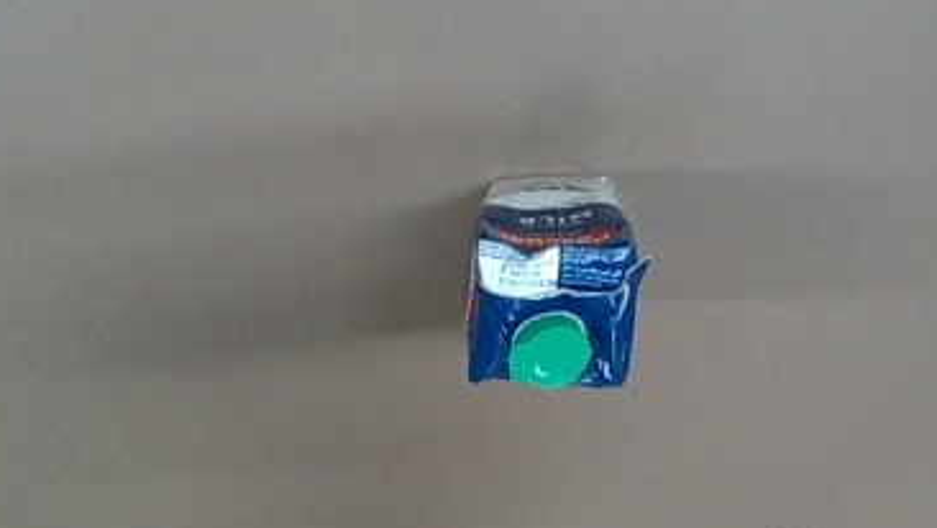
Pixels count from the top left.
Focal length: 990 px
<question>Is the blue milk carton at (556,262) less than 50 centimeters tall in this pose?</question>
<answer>Yes</answer>
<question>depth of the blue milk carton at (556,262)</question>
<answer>41 centimeters</answer>
